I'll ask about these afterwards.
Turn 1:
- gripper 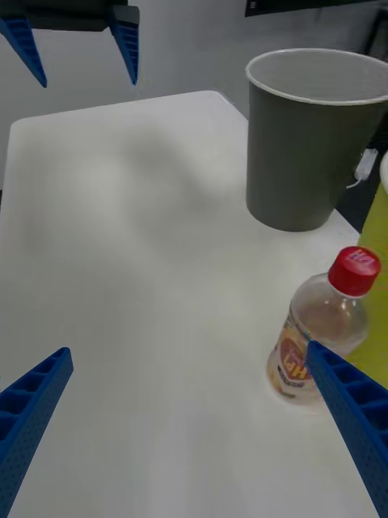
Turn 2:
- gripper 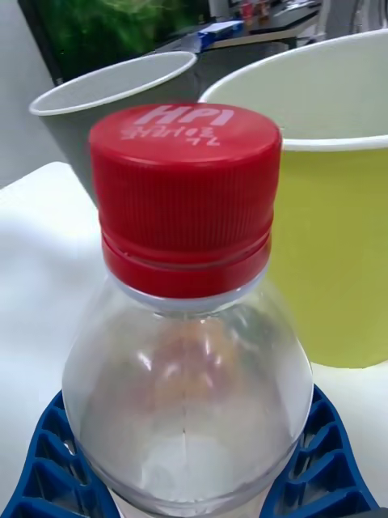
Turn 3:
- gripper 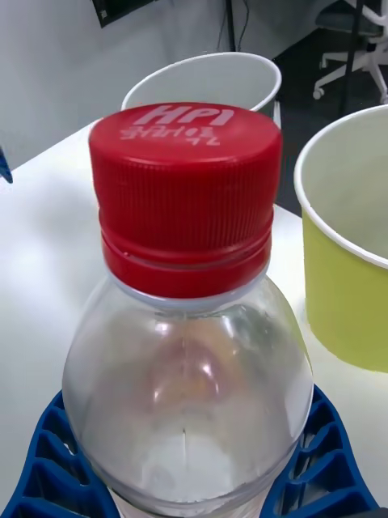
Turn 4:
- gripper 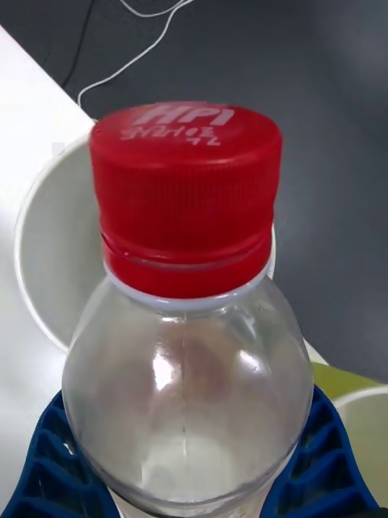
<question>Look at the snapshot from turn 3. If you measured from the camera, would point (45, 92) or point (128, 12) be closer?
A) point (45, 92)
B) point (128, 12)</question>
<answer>B</answer>
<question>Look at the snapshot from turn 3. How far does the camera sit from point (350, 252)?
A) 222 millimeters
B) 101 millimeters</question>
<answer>A</answer>
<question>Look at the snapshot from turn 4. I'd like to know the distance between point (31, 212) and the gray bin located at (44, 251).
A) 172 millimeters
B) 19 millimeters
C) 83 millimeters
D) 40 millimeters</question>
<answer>D</answer>
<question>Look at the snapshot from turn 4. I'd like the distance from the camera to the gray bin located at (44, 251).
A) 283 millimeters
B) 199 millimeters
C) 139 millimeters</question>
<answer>A</answer>
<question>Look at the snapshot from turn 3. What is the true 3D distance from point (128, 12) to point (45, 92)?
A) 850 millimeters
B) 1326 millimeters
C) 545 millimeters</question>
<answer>C</answer>
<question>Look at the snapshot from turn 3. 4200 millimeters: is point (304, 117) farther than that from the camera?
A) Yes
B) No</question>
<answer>B</answer>
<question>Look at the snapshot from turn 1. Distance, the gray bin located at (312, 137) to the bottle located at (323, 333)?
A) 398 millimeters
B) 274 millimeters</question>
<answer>B</answer>
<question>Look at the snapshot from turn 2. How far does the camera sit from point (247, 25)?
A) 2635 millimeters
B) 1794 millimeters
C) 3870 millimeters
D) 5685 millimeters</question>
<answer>B</answer>
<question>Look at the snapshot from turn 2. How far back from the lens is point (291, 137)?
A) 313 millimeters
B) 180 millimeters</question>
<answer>A</answer>
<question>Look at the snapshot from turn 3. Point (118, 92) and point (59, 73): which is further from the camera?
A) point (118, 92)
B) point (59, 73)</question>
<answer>A</answer>
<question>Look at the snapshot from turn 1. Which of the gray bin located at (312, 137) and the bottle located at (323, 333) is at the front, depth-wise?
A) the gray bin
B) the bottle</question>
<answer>B</answer>
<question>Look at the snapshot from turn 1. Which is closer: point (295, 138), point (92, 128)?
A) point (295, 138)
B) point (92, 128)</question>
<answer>A</answer>
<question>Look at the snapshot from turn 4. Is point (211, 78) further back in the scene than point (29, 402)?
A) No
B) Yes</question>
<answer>B</answer>
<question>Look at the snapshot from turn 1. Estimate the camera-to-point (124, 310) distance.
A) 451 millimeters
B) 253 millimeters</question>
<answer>A</answer>
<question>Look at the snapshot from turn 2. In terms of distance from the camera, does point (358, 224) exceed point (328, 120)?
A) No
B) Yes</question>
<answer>A</answer>
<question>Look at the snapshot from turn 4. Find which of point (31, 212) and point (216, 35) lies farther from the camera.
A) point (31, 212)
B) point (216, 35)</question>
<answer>B</answer>
